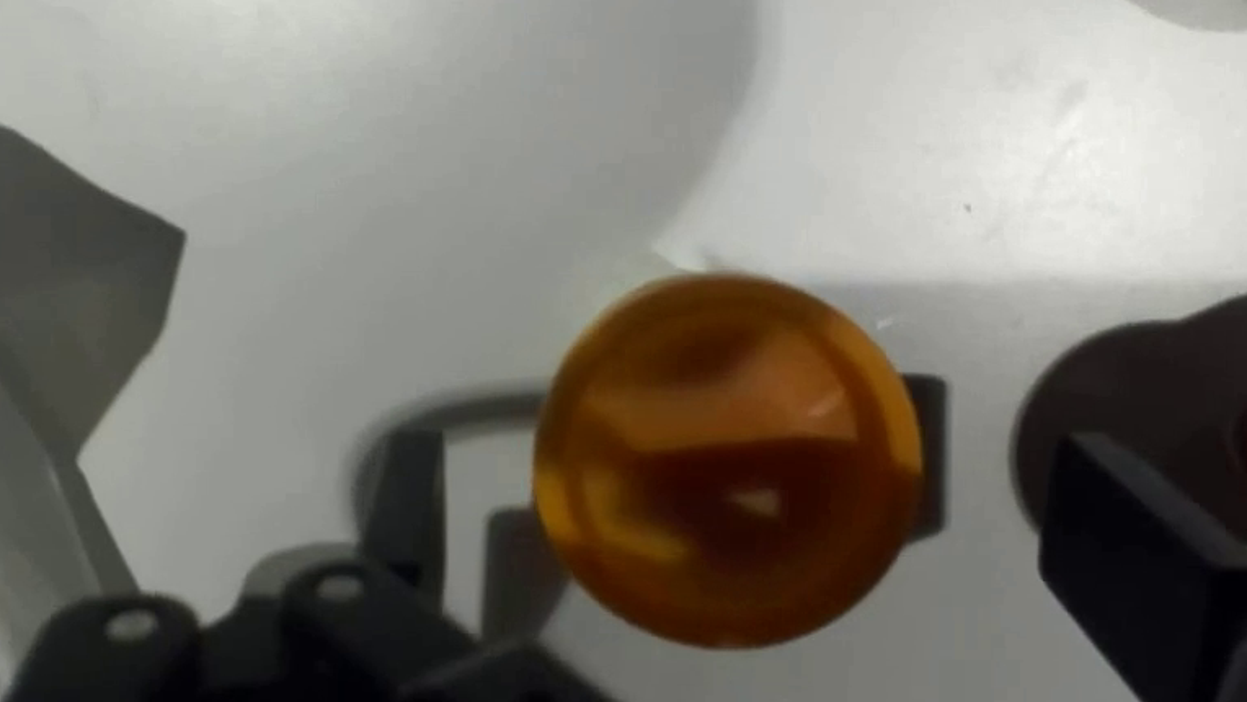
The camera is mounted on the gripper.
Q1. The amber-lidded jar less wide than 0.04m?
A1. No

